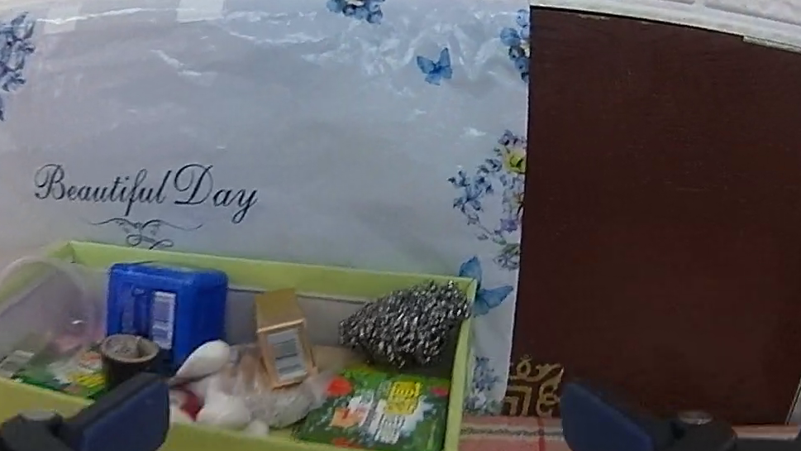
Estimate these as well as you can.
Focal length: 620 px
- Edge to edge, how wide is the scourer (centimetres)? Number only.
= 4.1
- From the image, estimate how long the scourer really is. Report lengths in centimetres. Number only.
= 6.2
- Where along the depth axis is the brown board, counting from the camera (centimetres)? Number only.
= 31.9
